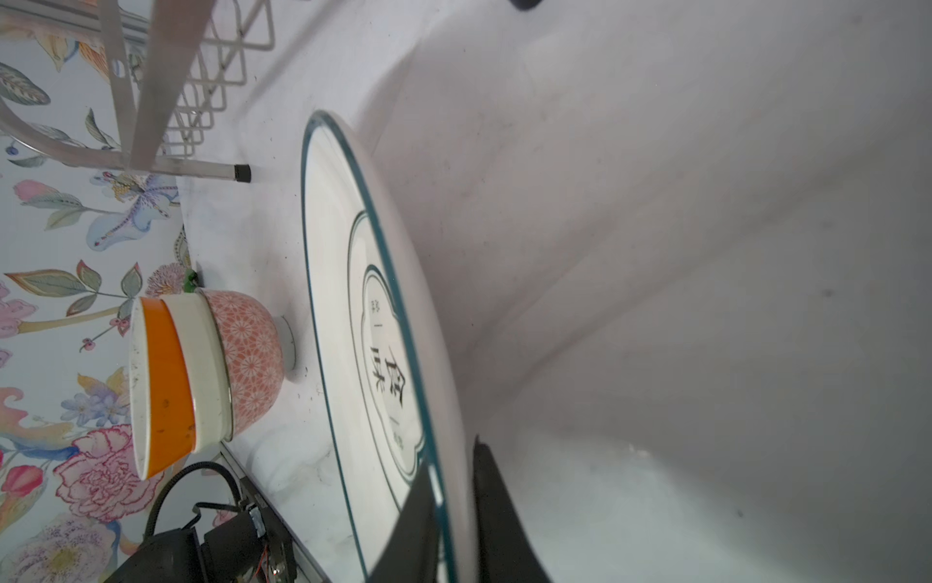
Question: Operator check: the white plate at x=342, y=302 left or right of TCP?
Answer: In this image, the white plate at x=342, y=302 sits on the gripper's left.

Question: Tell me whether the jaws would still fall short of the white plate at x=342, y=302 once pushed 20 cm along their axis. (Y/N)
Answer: N

